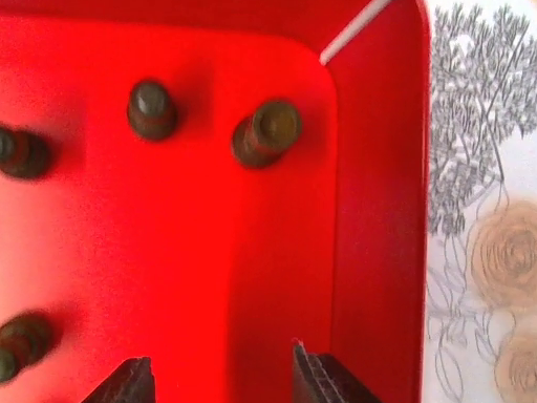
Operator: hand lined up w/ the dark brown pawn at pixel 266,132 to within 3 cm? (yes/no)
Robot: no
Operator: Does the red tray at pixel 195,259 lie closer than 3 cm to the tips of the claw? (yes/no)
Robot: no
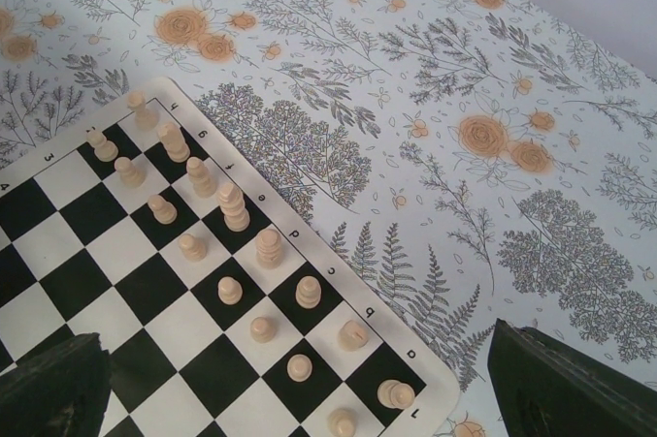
Operator: Does the board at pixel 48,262 lie closer than 60 cm to the tips of the claw? (yes/no)
Robot: yes
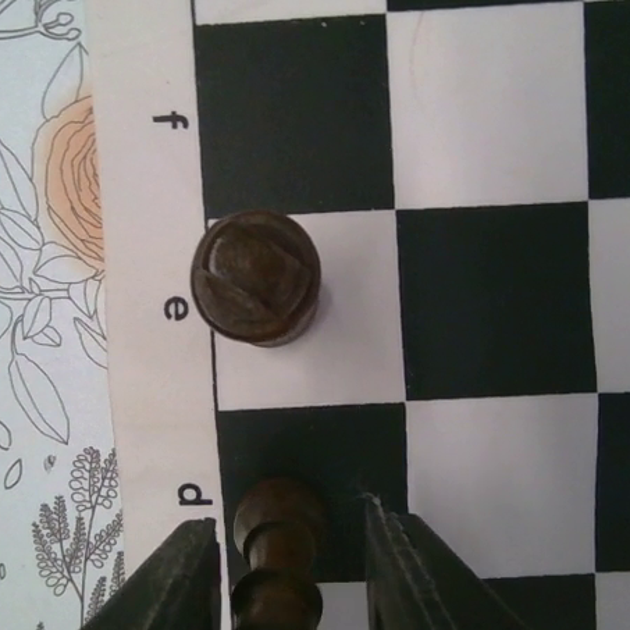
Operator: Does the board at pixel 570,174 lie closer than 3.9 cm to the tips of the claw? (yes/no)
Robot: no
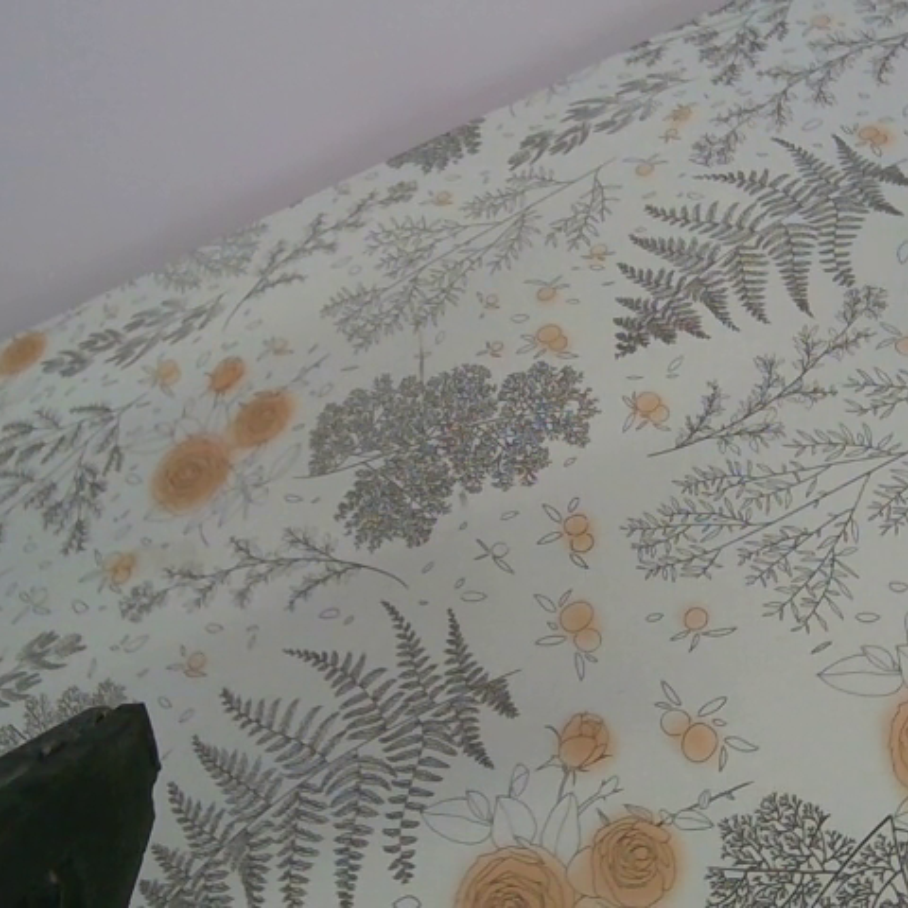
Operator: Does the floral cloth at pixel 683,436 lie closer than 50 cm to the tips of the claw? (yes/no)
Robot: yes
